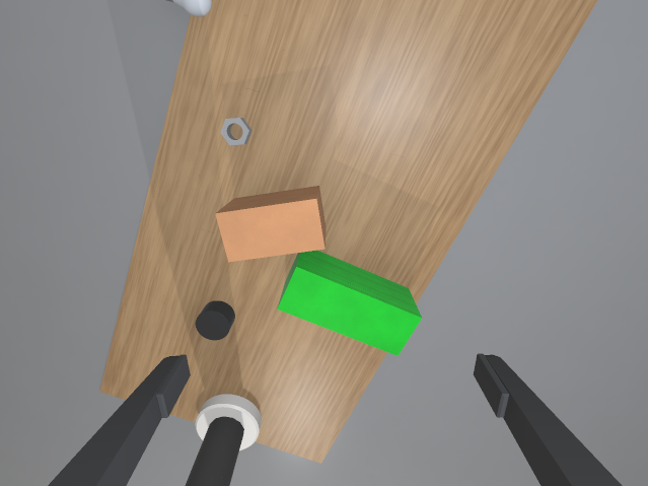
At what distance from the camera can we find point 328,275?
1.131 feet

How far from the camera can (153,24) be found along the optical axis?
323mm

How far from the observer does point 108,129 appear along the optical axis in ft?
1.171

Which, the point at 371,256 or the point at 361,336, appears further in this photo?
the point at 371,256

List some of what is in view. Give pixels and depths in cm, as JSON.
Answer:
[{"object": "block", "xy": [273, 224], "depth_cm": 31.8}, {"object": "nut", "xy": [228, 135], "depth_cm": 34.3}, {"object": "cylinder", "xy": [215, 320], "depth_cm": 40.3}]

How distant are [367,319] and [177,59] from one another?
0.323 meters

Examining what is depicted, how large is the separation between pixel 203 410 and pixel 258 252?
0.278 m

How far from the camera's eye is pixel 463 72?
328 millimetres

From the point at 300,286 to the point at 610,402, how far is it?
476mm

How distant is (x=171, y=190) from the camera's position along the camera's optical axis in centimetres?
37.5

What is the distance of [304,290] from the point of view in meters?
0.341

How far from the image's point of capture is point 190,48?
327mm

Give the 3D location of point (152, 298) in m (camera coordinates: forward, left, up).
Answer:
(0.424, 0.216, -0.071)

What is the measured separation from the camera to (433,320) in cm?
42.7

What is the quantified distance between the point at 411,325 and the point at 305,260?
0.130 metres

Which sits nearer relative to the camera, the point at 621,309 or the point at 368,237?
the point at 368,237

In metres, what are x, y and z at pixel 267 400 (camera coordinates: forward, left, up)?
(0.476, 0.080, -0.223)

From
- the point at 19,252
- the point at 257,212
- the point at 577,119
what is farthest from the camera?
the point at 19,252
